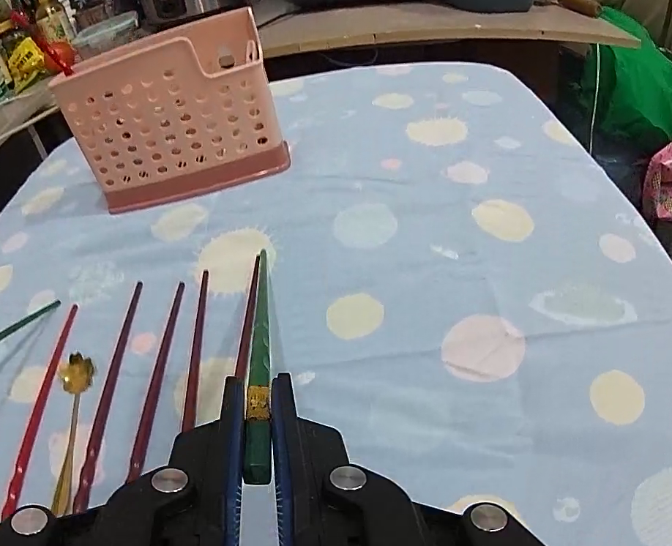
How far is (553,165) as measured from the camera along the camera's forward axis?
36.5 centimetres

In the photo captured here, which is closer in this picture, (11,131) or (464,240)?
(464,240)

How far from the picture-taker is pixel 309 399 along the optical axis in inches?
9.34

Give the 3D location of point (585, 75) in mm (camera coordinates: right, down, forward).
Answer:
(537, -402, 780)

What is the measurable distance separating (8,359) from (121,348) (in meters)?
0.111

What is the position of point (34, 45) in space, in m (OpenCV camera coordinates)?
(-0.712, -0.575, 0.827)

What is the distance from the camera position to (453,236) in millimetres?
310

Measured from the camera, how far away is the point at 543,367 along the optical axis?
229 mm

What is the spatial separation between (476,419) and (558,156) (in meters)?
0.275

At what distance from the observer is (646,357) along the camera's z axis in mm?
221

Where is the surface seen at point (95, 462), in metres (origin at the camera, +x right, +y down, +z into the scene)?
(-0.133, 0.110, 0.216)

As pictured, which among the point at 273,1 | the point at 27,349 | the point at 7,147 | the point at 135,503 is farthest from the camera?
the point at 273,1

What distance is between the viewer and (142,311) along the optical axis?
301 millimetres

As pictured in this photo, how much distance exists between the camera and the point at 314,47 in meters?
0.628

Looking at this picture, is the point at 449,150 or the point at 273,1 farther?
the point at 273,1

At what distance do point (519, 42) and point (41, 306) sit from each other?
82.5cm

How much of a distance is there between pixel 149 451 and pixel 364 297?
157 millimetres

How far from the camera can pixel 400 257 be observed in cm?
30.4

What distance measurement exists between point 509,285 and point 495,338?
4.3cm

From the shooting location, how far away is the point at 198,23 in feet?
1.153

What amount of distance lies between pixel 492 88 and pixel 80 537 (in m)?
0.564

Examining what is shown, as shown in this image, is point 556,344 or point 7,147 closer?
point 556,344

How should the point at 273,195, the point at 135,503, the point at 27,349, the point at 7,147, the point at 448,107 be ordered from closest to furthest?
the point at 135,503, the point at 27,349, the point at 273,195, the point at 448,107, the point at 7,147
